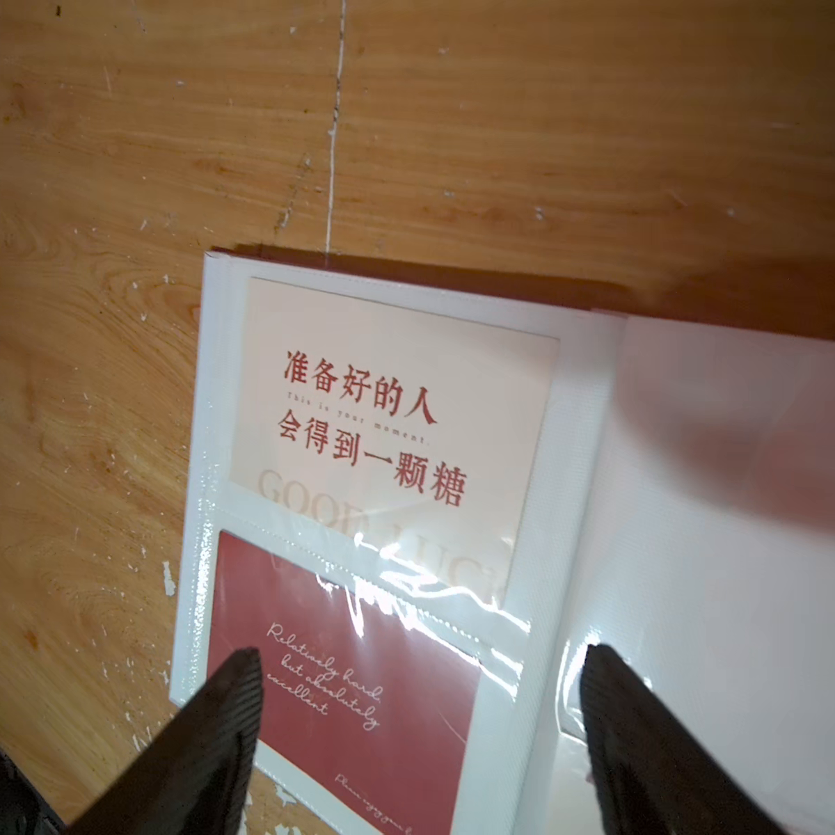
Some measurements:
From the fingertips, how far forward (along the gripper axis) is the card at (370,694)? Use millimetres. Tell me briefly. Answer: Around 69 millimeters forward.
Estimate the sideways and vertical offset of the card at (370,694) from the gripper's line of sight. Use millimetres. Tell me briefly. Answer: 25 millimeters to the left and 107 millimeters down.
